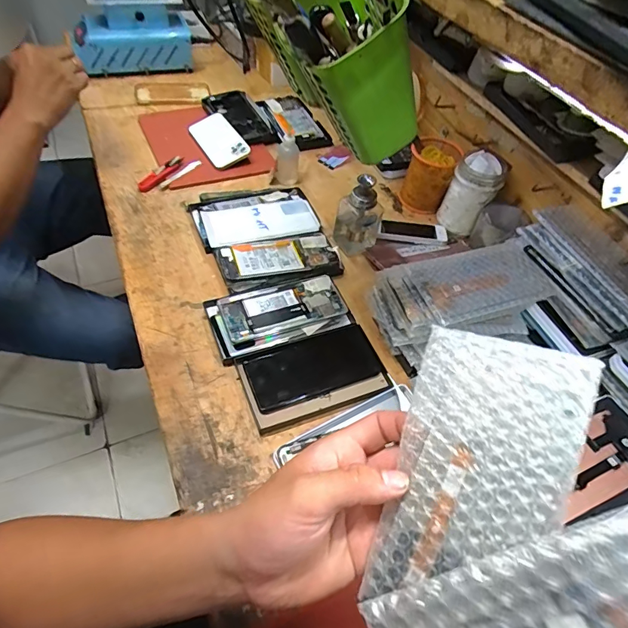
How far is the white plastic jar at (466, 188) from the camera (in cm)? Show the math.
Opposite edges: (494, 154), (443, 227)
Real size across the view ≈ 14.3 cm
Apparent size = √((494 − 443)² + (227 − 154)²) = 89 px
Focal length ≈ 430 px
Depth = focal length × real size / apparent size = 430 × 14.3 / 89 = 69.1 cm
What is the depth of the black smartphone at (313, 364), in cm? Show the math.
Opposite edges: (250, 388), (372, 348)
Real size across the view ≈ 16.0 cm
Apparent size = √((372 − 250)² + (388 − 348)²) = 128 px
Depth = focal length × real size / apparent size = 430 × 16.0 / 128 = 53.8 cm
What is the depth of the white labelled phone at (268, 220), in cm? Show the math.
Opposite edges: (204, 230), (316, 216)
Real size across the view ≈ 17.6 cm
Apparent size = √((316 − 204)² + (230 − 216)²) = 113 px
Depth = focal length × real size / apparent size = 430 × 17.6 / 113 = 67.0 cm
